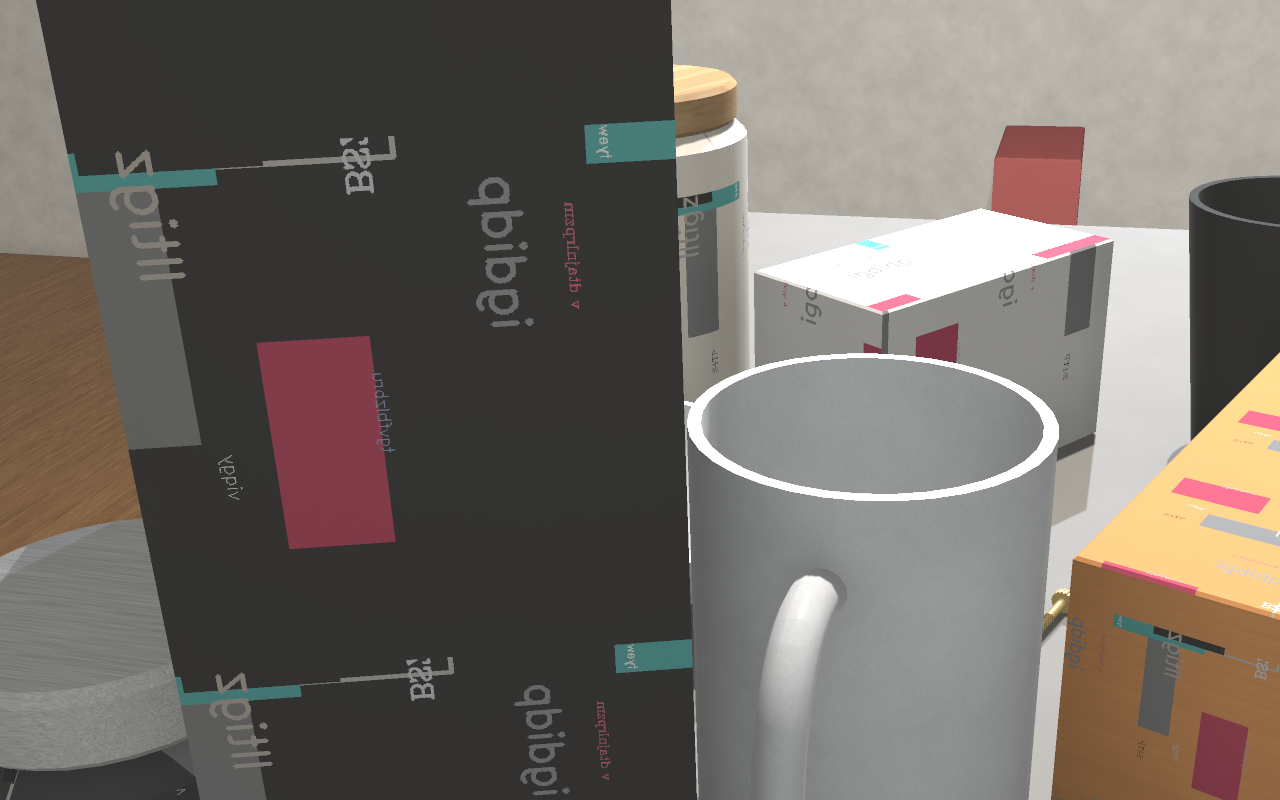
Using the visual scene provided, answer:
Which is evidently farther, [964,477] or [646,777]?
[964,477]

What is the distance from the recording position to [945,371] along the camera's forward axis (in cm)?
32.0

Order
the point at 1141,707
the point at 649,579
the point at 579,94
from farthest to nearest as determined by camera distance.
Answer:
the point at 1141,707, the point at 649,579, the point at 579,94

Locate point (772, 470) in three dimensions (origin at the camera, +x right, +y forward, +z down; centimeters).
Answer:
(3.2, 33.3, 1.7)

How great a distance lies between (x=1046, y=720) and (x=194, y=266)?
0.987ft

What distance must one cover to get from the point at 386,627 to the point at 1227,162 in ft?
9.768

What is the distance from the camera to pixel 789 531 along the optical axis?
0.875ft

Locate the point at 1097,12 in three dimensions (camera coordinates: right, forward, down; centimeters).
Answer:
(92.9, 277.1, -78.7)

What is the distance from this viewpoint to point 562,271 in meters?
0.132

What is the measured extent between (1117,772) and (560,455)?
231 millimetres

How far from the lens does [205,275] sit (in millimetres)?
129

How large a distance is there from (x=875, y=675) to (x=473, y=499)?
0.154 m

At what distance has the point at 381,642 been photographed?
14.6cm

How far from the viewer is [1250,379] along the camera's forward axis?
1.548 ft

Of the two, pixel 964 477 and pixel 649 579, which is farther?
pixel 964 477

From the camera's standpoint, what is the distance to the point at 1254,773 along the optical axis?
0.972 feet

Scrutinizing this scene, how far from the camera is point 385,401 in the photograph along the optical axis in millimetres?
135

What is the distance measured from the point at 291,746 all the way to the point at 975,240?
0.409m

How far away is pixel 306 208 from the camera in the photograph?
0.419 ft

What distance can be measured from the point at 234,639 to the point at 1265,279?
1.323ft

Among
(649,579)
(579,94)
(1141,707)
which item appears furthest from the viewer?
(1141,707)

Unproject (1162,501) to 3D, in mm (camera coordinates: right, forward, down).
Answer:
(126, 330, 25)
